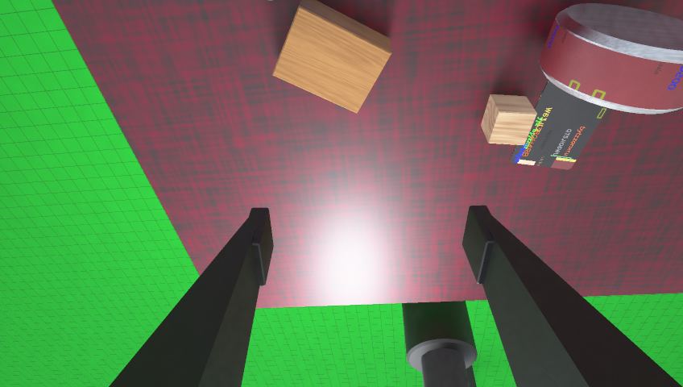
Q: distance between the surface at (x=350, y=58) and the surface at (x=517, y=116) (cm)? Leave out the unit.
12
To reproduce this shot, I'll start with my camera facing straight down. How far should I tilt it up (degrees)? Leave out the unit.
41
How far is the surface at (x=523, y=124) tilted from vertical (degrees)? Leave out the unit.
90
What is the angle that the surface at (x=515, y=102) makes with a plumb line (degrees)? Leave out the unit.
0
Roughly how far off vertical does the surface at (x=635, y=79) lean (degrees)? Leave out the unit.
71
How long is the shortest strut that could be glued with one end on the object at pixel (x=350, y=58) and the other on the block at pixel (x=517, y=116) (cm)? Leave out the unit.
9
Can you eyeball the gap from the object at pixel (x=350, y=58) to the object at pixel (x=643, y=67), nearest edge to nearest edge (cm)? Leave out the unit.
9
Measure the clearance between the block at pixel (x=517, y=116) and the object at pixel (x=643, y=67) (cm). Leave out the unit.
3
